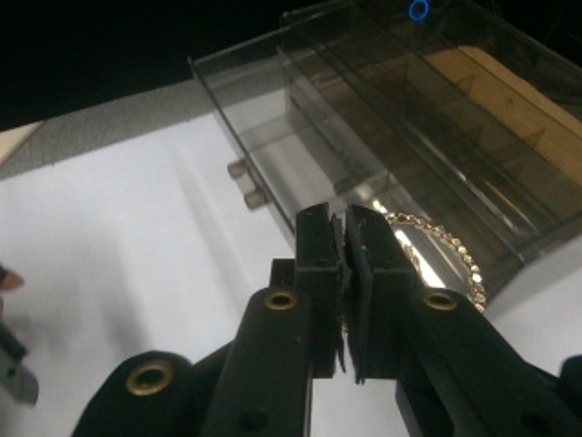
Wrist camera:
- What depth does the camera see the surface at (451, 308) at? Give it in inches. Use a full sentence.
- The z-distance from the camera to the surface at (451, 308) is 2.7in.
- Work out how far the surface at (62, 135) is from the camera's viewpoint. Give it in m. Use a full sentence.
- Relative to the camera, the surface at (62, 135) sits at a depth of 1.352m.
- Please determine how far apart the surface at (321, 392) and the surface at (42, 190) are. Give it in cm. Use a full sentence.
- The 3D distance between the surface at (321, 392) and the surface at (42, 190) comes to 28.4cm.
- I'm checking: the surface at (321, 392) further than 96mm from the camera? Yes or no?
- Yes.
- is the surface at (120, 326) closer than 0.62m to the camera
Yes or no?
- Yes.
